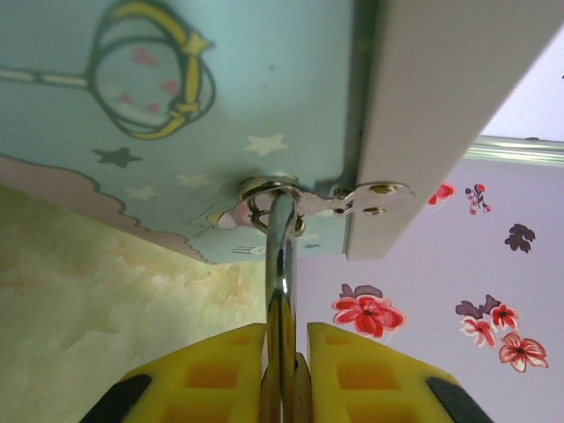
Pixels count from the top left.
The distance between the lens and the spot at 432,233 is 64.8 centimetres.
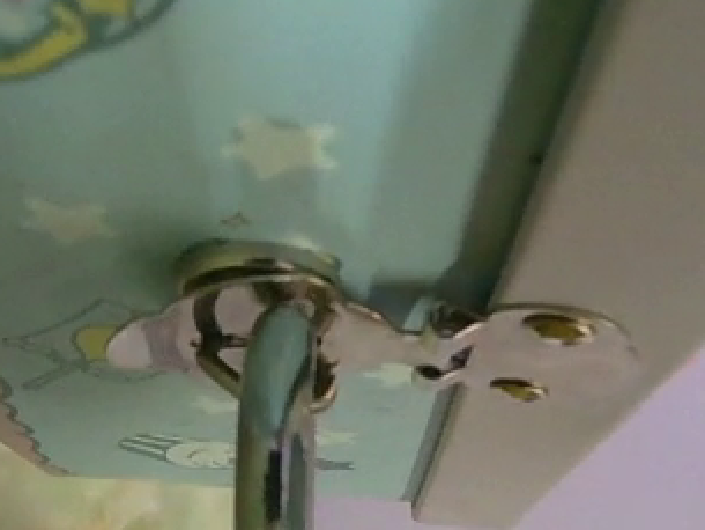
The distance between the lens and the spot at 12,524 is 17.2 centimetres.
